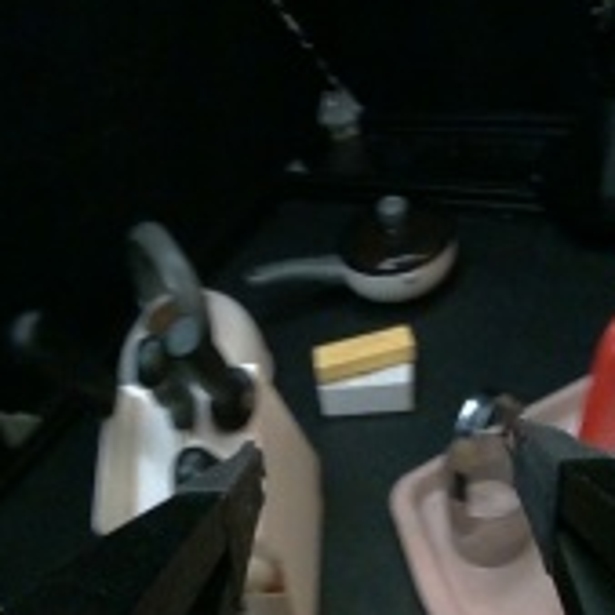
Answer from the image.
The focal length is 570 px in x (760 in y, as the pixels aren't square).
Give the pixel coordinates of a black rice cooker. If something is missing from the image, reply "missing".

missing

Point to a small yellow block, then give the depth in m. If something is missing from the image, reply "missing".

(365, 362), 0.40 metres

From the camera, how far is the black pan @ (380, 252)? Round it. If something is missing from the image, reply "missing".

around 0.47 metres

